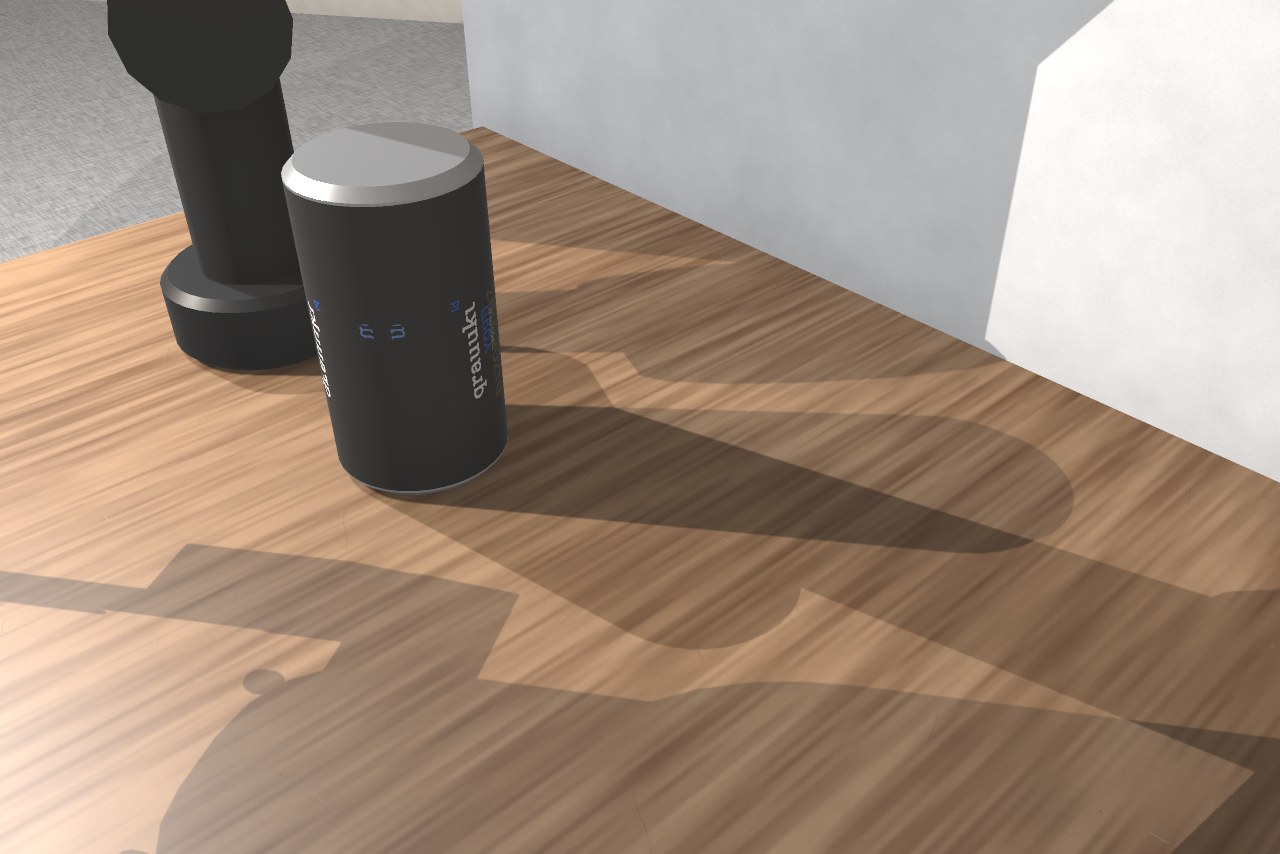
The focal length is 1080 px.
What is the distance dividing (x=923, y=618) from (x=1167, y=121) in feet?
0.661

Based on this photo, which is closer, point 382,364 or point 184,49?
point 382,364

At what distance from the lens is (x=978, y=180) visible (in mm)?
456

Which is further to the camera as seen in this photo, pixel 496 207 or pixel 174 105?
pixel 496 207

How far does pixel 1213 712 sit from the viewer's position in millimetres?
319

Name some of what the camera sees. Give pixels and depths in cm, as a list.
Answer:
- can [401,301]: 35.3 cm

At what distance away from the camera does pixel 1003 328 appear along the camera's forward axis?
0.476 meters

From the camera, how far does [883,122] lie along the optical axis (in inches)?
18.95

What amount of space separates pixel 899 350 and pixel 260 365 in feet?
0.931

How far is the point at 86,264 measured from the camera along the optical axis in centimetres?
56.1

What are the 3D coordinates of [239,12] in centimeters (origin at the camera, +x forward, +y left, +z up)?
(39.8, 14.8, 15.3)

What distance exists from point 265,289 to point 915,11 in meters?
0.298

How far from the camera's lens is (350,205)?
33.3cm

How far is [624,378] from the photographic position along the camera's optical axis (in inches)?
18.49

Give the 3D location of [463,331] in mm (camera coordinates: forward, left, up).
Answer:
(371, 61, 33)

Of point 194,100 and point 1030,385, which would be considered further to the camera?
point 1030,385

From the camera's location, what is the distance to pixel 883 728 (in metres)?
0.315

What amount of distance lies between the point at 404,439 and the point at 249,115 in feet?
0.509
